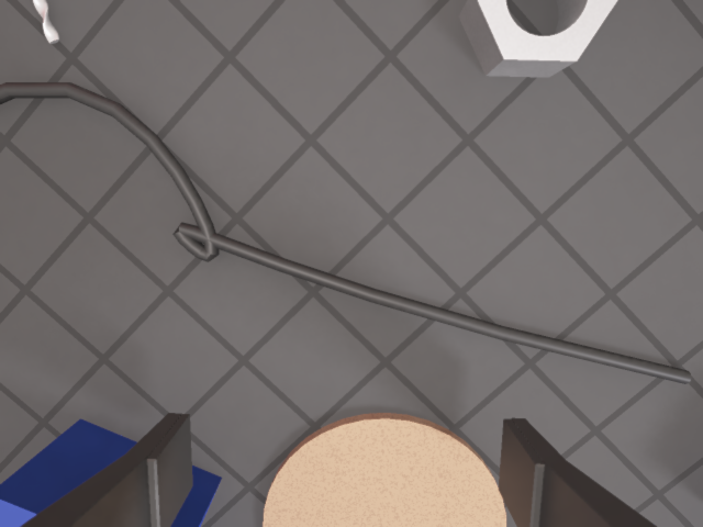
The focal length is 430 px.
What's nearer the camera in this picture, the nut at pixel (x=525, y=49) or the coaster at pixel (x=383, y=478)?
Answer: nut
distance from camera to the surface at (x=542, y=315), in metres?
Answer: 0.139
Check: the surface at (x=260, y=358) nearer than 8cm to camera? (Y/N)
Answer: N
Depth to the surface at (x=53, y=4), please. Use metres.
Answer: 0.126
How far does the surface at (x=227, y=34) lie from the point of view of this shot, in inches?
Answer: 5.0
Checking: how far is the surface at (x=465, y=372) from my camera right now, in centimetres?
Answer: 14.3
